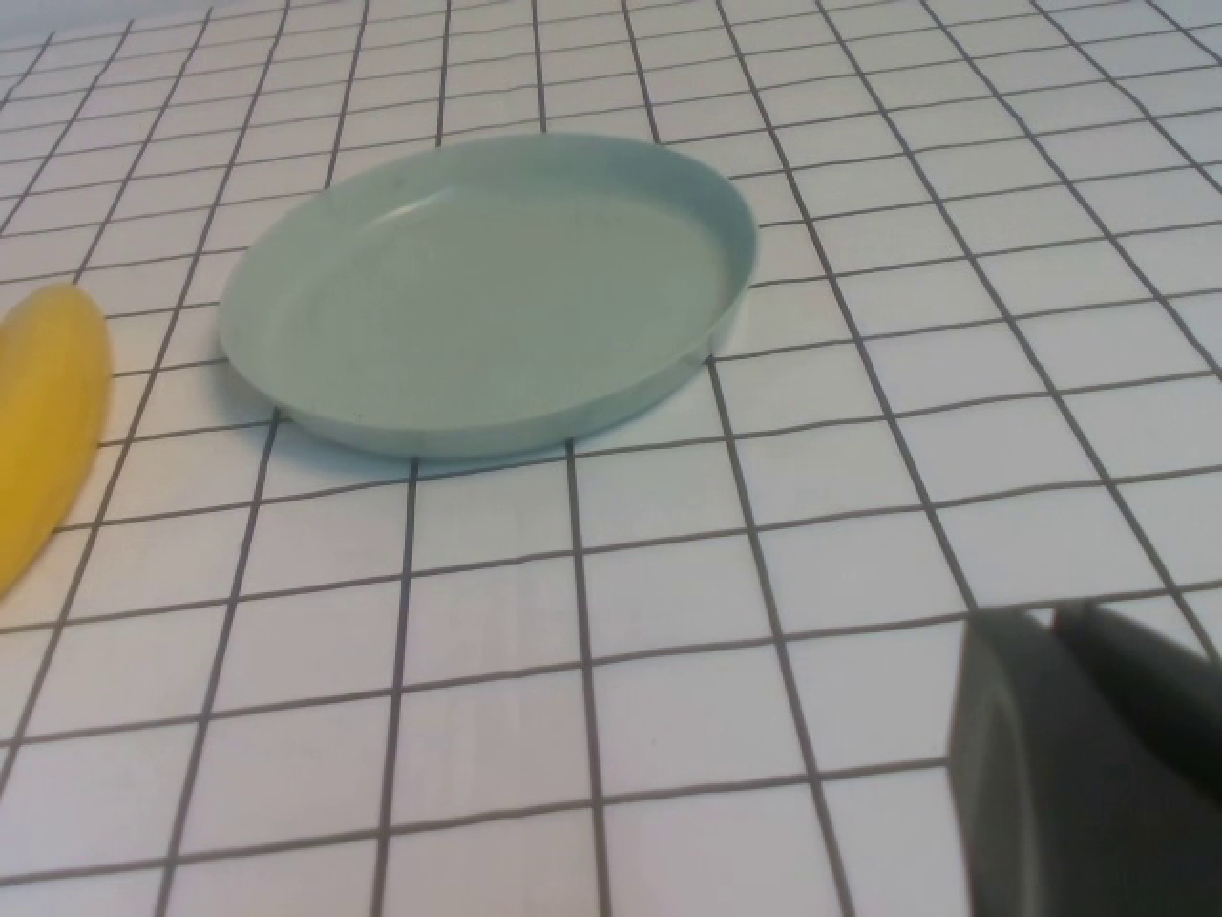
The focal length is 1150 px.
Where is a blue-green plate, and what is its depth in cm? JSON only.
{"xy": [489, 297], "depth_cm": 41.8}
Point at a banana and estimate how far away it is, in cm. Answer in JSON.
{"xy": [52, 339], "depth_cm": 37.6}
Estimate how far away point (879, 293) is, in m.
0.401
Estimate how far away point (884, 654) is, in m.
0.286
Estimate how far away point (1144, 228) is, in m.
0.412
